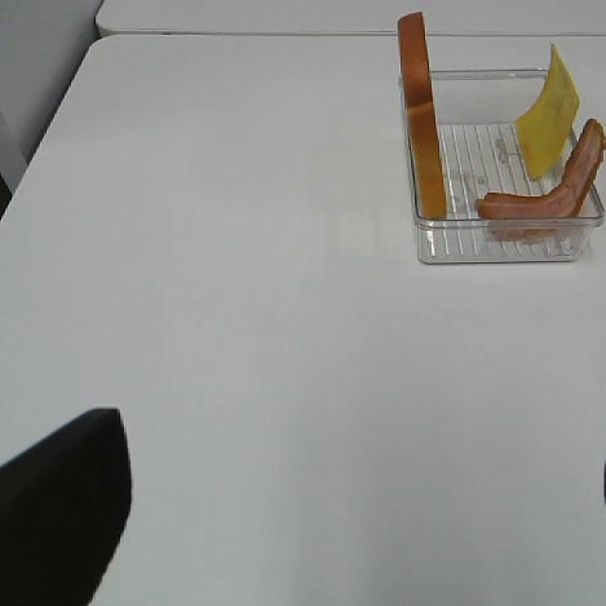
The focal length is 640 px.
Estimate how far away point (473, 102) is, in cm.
58.1
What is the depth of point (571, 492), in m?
0.37
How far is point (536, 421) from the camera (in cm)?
39.6
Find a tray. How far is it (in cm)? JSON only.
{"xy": [480, 104], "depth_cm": 58.2}
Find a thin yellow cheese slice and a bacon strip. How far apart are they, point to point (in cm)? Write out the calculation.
Thin yellow cheese slice: at (543, 128), depth ~ 54.8 cm
Bacon strip: at (564, 203), depth ~ 49.2 cm
Difference in the image plane ~ 7.1 cm
Depth difference = 54.8 - 49.2 = 5.6 cm
Distance = sqrt(difference in the image plane**2 + depth difference**2) = sqrt(7.1**2 + 5.6**2) = 9.0 cm
